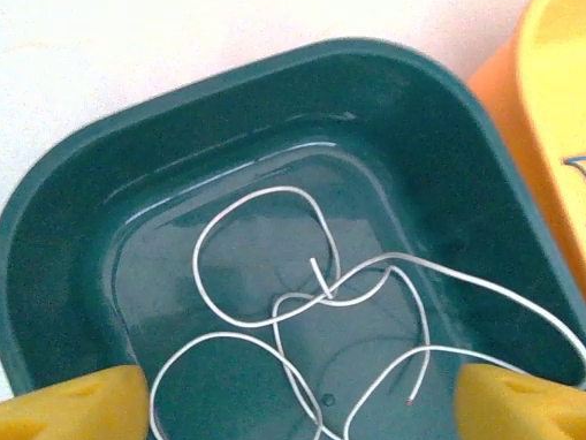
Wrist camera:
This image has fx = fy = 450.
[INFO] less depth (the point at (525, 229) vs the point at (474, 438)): point at (474, 438)
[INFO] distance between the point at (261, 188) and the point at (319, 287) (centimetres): 4.9
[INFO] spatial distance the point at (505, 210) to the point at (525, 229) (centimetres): 0.9
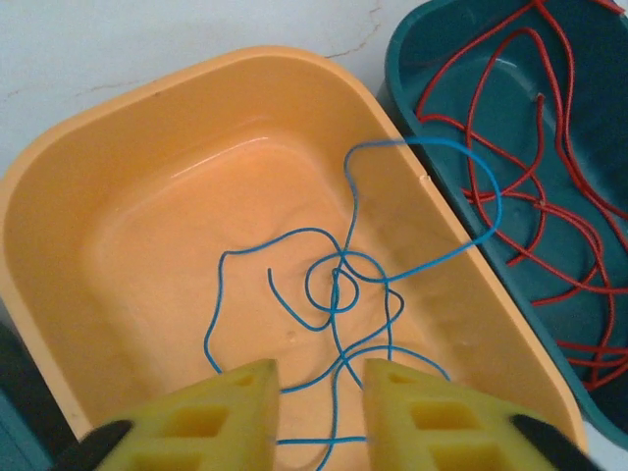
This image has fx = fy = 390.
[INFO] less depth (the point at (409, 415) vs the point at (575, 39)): point at (409, 415)
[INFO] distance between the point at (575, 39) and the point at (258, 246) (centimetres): 23.5
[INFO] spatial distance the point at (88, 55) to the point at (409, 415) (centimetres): 25.1
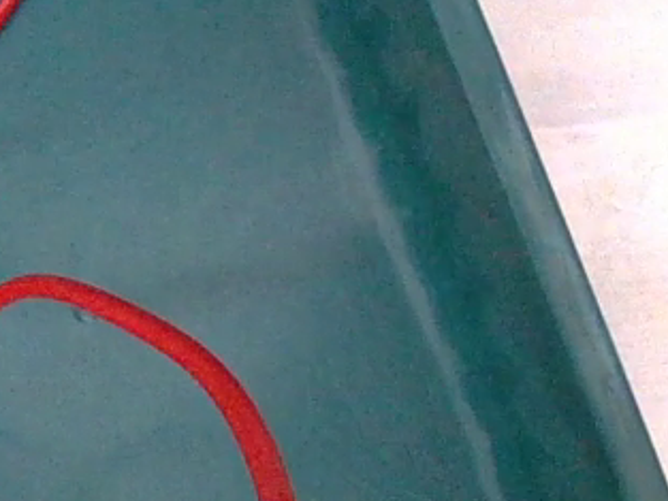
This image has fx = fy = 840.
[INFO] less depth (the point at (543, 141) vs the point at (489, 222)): point at (489, 222)
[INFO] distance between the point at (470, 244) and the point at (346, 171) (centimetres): 4.0
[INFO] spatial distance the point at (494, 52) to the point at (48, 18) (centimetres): 10.5
